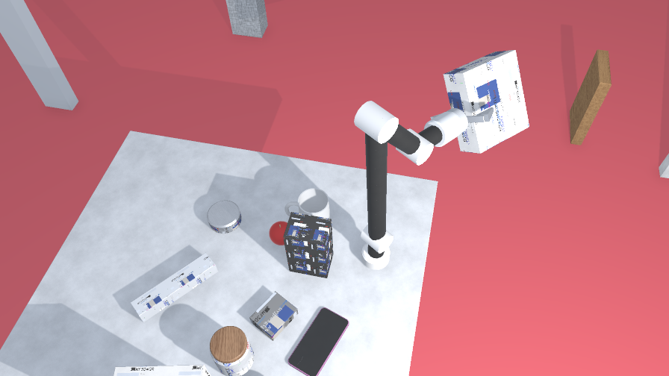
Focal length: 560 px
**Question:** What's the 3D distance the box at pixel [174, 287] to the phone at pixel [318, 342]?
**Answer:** 36 cm

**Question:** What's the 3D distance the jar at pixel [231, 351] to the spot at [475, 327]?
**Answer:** 135 cm

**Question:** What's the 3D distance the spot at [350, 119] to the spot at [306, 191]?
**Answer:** 159 cm

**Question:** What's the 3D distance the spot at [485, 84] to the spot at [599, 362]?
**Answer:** 144 cm

